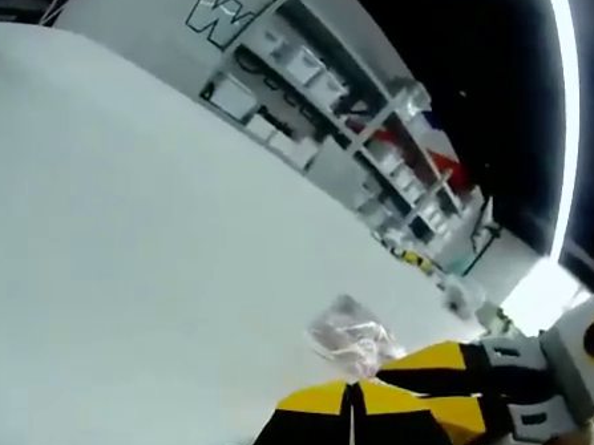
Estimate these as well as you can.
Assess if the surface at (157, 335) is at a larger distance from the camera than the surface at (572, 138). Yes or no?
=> No
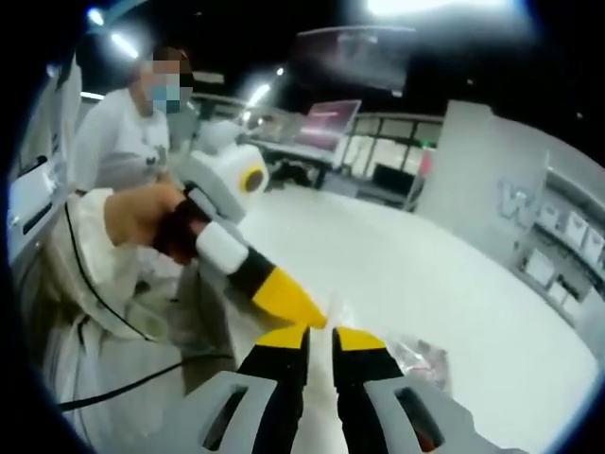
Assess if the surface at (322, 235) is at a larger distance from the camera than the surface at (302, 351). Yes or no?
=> Yes
